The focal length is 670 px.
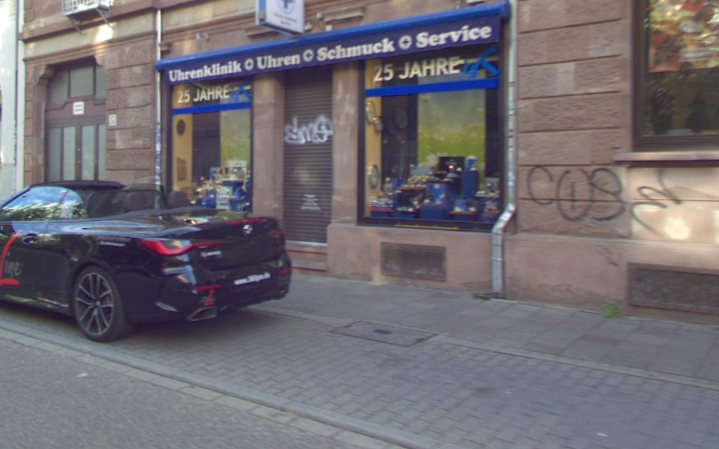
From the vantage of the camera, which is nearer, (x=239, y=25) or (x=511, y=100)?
(x=511, y=100)

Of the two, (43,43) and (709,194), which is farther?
(43,43)

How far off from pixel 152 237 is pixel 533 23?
4.63m

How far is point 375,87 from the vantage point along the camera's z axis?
902cm

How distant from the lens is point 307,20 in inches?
355

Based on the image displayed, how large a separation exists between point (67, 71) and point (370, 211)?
7.16 m

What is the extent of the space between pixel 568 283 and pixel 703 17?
2.81 metres

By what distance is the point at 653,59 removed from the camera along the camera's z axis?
7.12m

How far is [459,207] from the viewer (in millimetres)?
8689

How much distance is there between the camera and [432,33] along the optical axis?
7.90 m

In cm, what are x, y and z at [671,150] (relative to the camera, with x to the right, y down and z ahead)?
(285, -70, 681)

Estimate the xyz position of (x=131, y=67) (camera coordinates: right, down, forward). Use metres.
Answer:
(-3.85, -2.58, 10.76)

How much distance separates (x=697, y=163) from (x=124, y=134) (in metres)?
8.24

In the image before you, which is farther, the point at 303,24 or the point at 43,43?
the point at 43,43

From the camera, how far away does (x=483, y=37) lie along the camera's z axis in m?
7.62

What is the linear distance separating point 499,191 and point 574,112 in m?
1.25

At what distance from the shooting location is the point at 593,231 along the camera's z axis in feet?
23.6

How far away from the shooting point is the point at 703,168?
676 cm

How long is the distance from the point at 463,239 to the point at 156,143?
17.6 feet

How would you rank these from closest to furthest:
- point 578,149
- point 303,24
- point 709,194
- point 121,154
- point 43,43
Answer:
point 709,194, point 578,149, point 303,24, point 121,154, point 43,43

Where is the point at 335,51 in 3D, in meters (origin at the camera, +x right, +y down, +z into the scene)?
(-0.31, -2.18, 8.64)

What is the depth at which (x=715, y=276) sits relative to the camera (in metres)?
6.77

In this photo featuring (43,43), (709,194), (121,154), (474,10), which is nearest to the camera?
(709,194)
